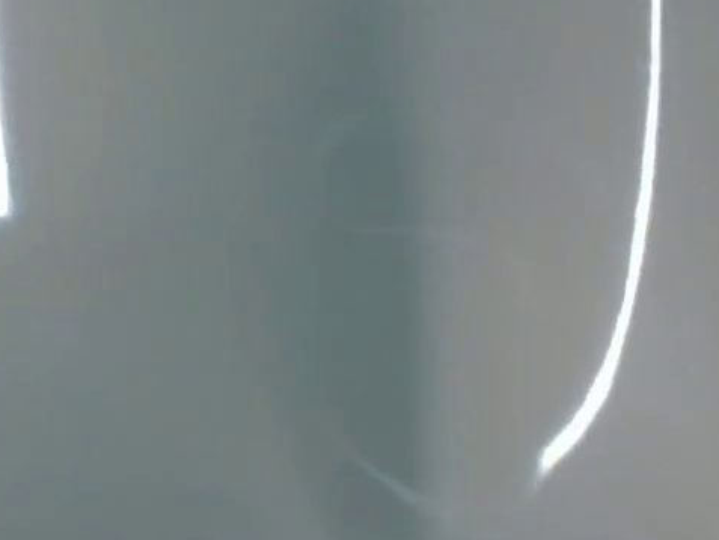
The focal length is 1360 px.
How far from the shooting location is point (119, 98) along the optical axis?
0.484 ft

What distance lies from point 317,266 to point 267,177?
0.037ft

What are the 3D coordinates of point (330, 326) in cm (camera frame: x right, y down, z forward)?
(-0.3, 0.6, 15.1)

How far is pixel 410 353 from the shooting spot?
15.0 cm

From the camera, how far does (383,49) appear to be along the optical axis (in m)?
0.149

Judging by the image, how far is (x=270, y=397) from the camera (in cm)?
15.1

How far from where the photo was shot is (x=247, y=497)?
0.497 feet

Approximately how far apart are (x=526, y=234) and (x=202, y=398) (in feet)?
0.131

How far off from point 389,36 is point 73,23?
3.4cm

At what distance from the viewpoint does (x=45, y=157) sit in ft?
0.483

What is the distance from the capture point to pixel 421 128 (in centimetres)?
14.9

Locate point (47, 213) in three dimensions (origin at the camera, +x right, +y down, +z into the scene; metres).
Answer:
(-0.034, -0.006, 0.148)

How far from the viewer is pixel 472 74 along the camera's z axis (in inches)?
5.78

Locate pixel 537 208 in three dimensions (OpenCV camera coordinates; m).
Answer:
(0.019, -0.006, 0.146)

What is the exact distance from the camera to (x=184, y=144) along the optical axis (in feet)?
0.490

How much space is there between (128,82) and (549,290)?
0.165ft
